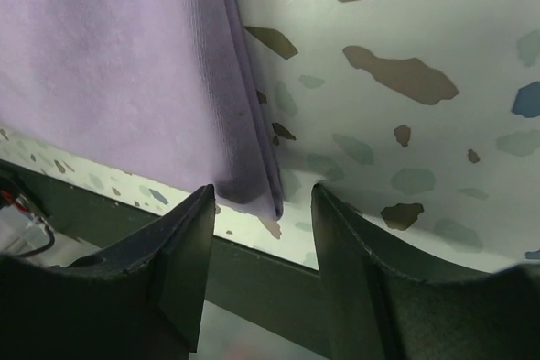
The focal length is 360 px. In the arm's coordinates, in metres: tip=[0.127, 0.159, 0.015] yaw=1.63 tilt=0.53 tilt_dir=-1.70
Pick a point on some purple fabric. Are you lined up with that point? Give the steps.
Purple fabric: pixel (105, 48)
Going straight down, the gripper lands at: (262, 189)
Error right in the picture ≈ -0.061 m
Error up in the picture ≈ 0.052 m
Picture right, in the arm's axes = (cos(yaw), sin(yaw)) = (cos(1.63), sin(1.63)) = (-0.059, 0.998)
Picture up, in the arm's axes = (-sin(yaw), cos(yaw)) = (-0.998, -0.059)
Move = error right * picture right + error up * picture up = -0.061 * (-0.059, 0.998) + 0.052 * (-0.998, -0.059) = (-0.048, -0.064) m
Target = tip + move = (0.127, 0.159) + (-0.048, -0.064) = (0.079, 0.095) m
Distance to move = sqrt((-0.048)^2 + (-0.064)^2) = 0.080 m
Lined up (within 0.02 m)? 0.080 >= 0.02, so no
